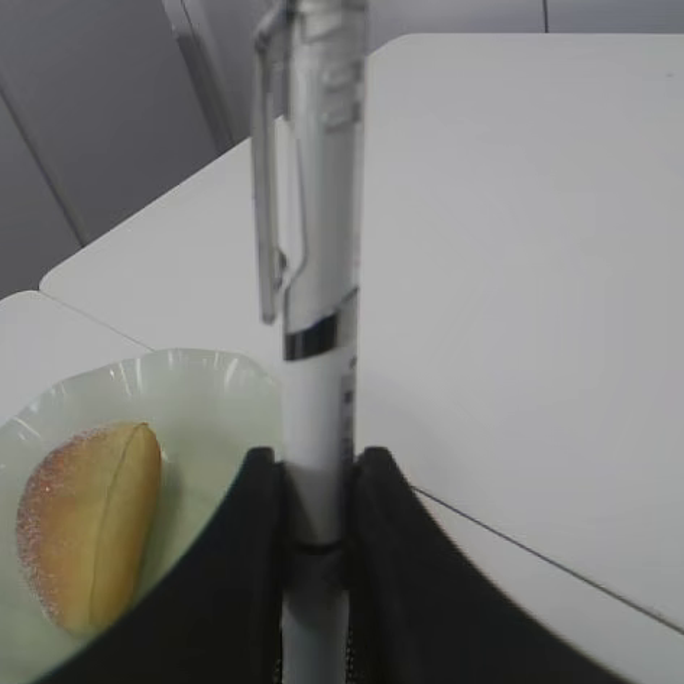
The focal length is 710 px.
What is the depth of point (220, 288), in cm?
60.3
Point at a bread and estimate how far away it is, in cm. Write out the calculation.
Position in the image: (88, 499)
Edges: (58, 623), (106, 428)
Apparent span = √((106 − 58)² + (623 − 428)²) = 201 px
Physical span ≈ 10.2 cm
Distance = focal length × physical span / apparent span = 710 × 10.2 / 201 = 36.0 cm
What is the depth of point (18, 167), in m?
1.082
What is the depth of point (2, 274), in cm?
111.3
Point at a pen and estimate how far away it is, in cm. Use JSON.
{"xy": [313, 36], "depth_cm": 9.0}
